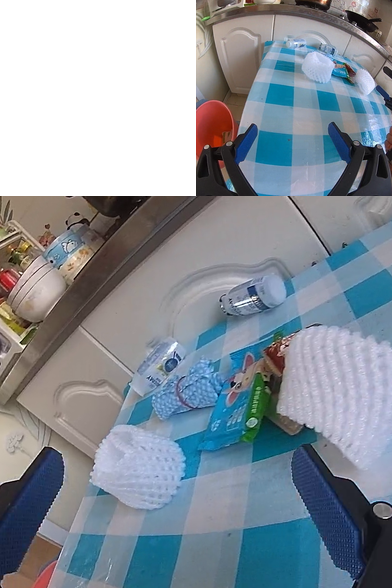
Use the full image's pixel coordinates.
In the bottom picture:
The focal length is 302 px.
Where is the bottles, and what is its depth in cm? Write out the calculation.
Pixel: (161, 361)
Edges: (134, 391), (177, 342)
Span in pixels = √((177 - 134)² + (391 - 342)²) = 65 px
Real span ≈ 9.7 cm
Distance = focal length × real span / span in pixels = 302 × 9.7 / 65 = 45.1 cm
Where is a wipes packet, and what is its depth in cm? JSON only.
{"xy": [231, 410], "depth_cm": 26.6}
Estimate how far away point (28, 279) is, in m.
0.527
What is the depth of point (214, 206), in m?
0.355
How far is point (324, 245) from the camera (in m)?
0.358
